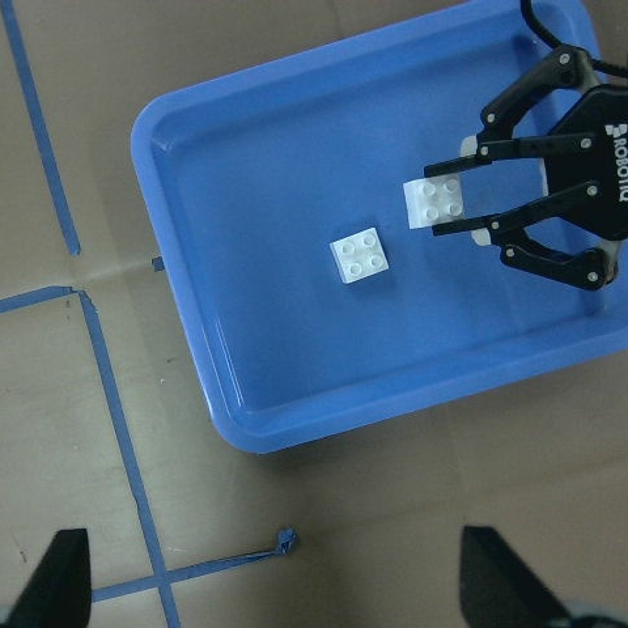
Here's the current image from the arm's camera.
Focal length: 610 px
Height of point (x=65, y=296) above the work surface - 0 in
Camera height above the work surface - 18 in
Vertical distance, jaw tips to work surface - 12 in
